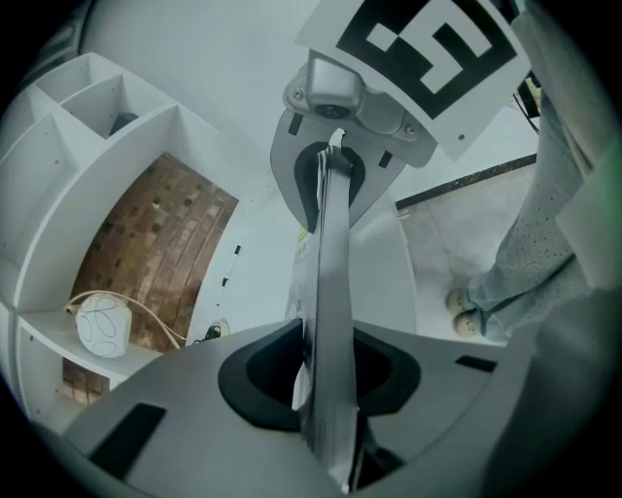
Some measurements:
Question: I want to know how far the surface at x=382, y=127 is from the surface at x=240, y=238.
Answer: 62.5 centimeters.

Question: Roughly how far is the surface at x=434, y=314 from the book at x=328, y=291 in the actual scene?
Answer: 88.3 centimeters.

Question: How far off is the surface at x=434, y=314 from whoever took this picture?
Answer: 60.5 centimeters.

